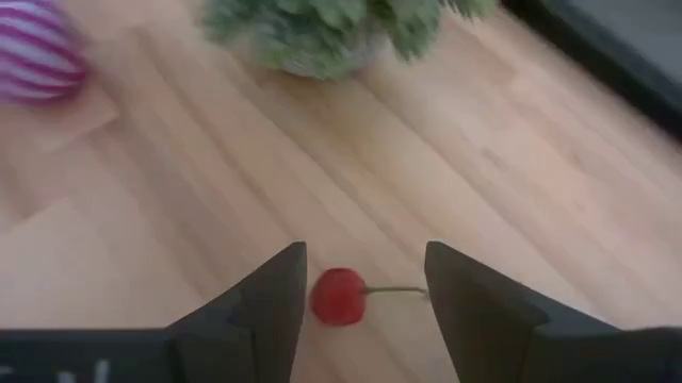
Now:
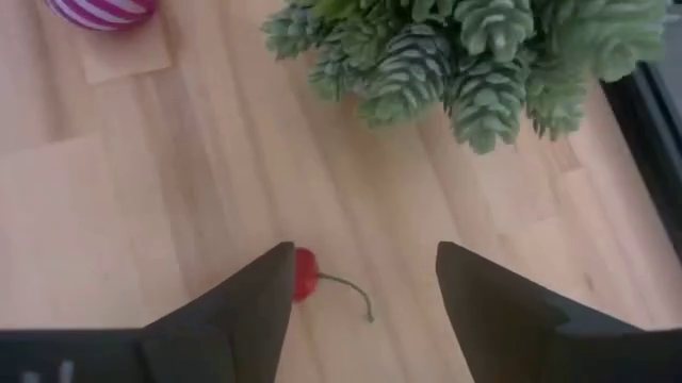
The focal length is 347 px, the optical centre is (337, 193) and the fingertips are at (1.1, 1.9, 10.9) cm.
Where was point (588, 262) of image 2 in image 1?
[567, 143]
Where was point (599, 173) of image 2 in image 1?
[536, 73]
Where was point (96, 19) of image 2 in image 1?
[33, 85]
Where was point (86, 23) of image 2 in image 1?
[27, 94]
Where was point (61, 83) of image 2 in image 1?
[16, 164]
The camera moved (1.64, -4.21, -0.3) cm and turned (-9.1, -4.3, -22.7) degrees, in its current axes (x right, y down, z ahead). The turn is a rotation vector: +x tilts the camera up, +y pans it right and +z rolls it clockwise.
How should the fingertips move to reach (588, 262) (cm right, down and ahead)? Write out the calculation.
Same point in image 1: (567, 143)
Lens distortion: small
Corrected for the turn = (567, 143) rotated by (9.1, 4.3, 22.7) degrees = (623, 189)
Shift in y = 189 − 262 = -73 px
Pixels from centre = 189 − 193 = -4 px
Depth = (focal length × move down − pixels from centre × move ahead) ÷ shift = (347 × (-4.21) − (-4) × (-0.3)) ÷ (-73) = (-1460.87 − 1.2) ÷ (-73) = -1462.07 ÷ (-73) = 20.0 cm
Right of the camera ≈ 14.7 cm
Down from the camera ≈ 4.1 cm
From the fingertips = (right, down, depth) − fingertips = (14.7, 4.1, 20.0) − (1.1, 1.9, 10.9) = (13.6, 2.2, 9.1) cm
If I closed now, would that point be between the fingertips? no
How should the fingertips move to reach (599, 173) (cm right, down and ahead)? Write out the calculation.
Same point in image 1: (536, 73)
Lens distortion: small
Corrected for the turn = (536, 73) rotated by (9.1, 4.3, 22.7) degrees = (630, 104)
Shift in y = 104 − 173 = -69 px
Pixels from centre = 104 − 193 = -89 px
Depth = (focal length × move down − pixels from centre × move ahead) ÷ shift = (347 × (-4.21) − (-89) × (-0.3)) ÷ (-69) = (-1460.87 − 26.7) ÷ (-69) = -1487.57 ÷ (-69) = 21.6 cm
Right of the camera ≈ 16.5 cm
Down from the camera ≈ -1.2 cm
From the fingertips = (right, down, depth) − fingertips = (16.5, -1.2, 21.6) − (1.1, 1.9, 10.9) = (15.4, -3.1, 10.7) cm
If I closed now, would that point be between the fingertips? no
